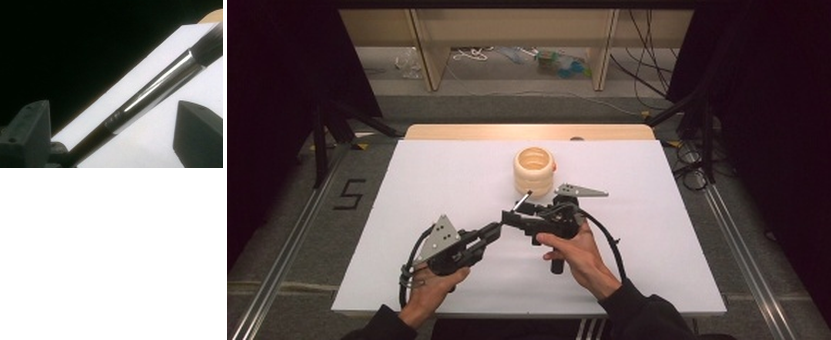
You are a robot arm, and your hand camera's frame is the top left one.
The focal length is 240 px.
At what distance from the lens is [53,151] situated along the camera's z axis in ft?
0.396

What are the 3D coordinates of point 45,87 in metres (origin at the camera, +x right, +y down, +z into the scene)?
(-0.289, 0.017, 1.006)

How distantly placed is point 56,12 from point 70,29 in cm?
8.8

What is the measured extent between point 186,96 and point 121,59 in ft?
2.734

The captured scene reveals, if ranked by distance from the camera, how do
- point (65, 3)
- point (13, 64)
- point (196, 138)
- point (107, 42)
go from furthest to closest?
1. point (107, 42)
2. point (65, 3)
3. point (13, 64)
4. point (196, 138)

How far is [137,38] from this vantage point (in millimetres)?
1216

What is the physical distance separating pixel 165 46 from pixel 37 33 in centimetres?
62.3

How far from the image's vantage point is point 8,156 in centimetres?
6.5

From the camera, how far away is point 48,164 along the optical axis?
4.57 inches

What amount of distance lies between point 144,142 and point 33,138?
0.265 m

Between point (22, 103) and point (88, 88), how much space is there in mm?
304

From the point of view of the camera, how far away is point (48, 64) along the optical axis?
3.301ft

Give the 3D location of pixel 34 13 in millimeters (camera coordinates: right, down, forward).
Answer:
(-317, -287, 963)

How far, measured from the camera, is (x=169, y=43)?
21.49 inches

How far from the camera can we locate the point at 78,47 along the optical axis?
1059 mm

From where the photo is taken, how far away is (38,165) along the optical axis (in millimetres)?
78

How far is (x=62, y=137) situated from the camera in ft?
1.455

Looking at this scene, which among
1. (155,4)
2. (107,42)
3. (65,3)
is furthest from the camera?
(155,4)

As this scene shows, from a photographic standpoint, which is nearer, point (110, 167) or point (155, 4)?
point (110, 167)

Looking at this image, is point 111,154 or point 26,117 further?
point 111,154

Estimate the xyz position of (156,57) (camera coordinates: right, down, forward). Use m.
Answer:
(0.093, -0.056, 0.517)

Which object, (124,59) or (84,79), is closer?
(84,79)

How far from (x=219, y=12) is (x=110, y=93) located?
326 millimetres
